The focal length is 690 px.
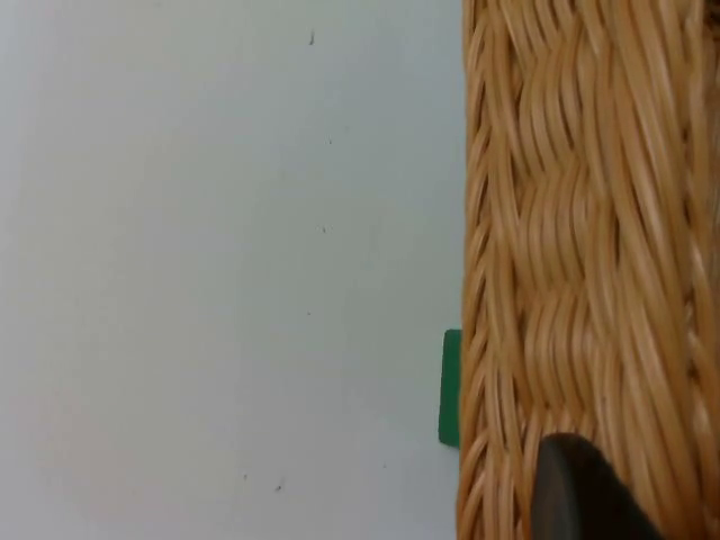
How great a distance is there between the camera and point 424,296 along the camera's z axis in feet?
1.039

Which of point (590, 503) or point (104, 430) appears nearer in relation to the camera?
point (590, 503)

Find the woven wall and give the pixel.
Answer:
[585,225]

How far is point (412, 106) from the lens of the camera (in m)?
0.323

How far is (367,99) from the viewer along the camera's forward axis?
31.0 centimetres

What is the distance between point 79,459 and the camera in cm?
23.7

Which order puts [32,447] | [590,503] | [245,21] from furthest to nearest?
1. [245,21]
2. [32,447]
3. [590,503]

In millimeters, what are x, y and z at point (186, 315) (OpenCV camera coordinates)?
(-67, 12, 259)

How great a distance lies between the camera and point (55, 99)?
0.243 metres

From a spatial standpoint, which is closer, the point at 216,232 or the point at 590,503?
the point at 590,503

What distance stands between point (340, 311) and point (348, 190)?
0.174ft

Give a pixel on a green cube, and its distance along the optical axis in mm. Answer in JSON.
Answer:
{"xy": [450, 388], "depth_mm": 302}

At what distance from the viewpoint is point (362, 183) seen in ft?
1.001

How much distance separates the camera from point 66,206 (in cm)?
24.1

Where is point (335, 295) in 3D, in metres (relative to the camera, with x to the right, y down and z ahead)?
(-0.012, 0.005, 0.294)

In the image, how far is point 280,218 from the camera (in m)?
0.283

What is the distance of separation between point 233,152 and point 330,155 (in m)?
0.044

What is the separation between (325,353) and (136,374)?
7.7 centimetres

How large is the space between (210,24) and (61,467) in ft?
0.570
